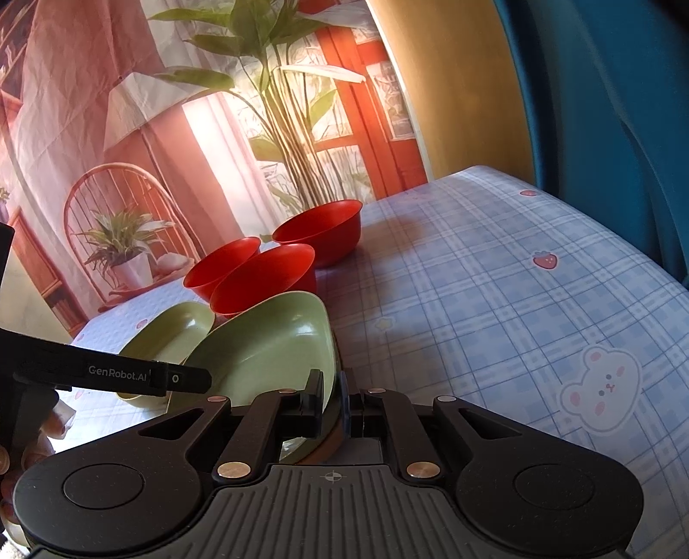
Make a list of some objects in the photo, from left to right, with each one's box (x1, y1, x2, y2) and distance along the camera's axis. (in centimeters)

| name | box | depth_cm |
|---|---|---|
| printed backdrop cloth | [60, 167, 689, 558] | 25.5 |
| red bowl | [183, 237, 261, 302] | 42.2 |
| red bowl | [210, 244, 316, 316] | 35.5 |
| red bowl | [272, 200, 363, 268] | 33.6 |

